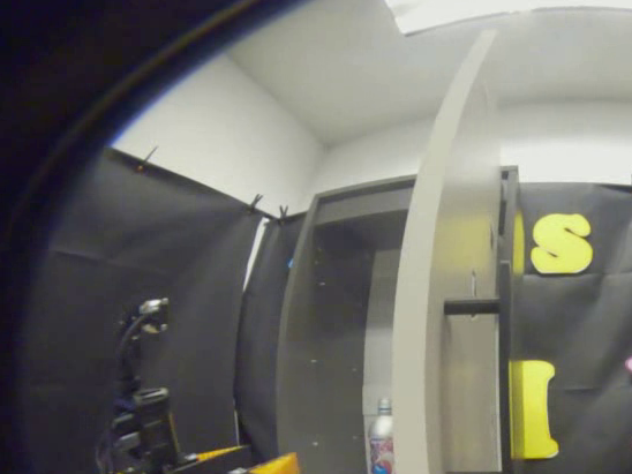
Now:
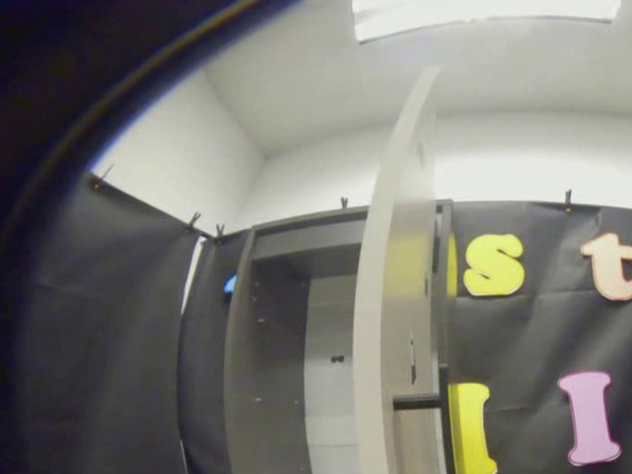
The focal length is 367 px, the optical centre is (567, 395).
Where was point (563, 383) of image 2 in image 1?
[631, 364]
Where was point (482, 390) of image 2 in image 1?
[547, 368]
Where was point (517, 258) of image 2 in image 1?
[584, 238]
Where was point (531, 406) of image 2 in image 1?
[597, 387]
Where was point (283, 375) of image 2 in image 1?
[341, 343]
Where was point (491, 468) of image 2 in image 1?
[552, 449]
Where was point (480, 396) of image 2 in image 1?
[544, 374]
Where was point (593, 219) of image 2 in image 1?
out of view
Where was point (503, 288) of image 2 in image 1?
[570, 267]
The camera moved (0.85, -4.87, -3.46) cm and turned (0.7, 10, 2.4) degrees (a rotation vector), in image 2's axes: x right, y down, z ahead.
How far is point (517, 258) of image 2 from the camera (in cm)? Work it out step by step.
Match in image 1: (584, 238)
Lens distortion: too large to triangulate
Depth by eye: about 112.5 cm
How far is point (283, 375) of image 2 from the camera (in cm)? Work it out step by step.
Match in image 1: (341, 343)
Lens distortion: too large to triangulate
Depth by eye: about 60.4 cm
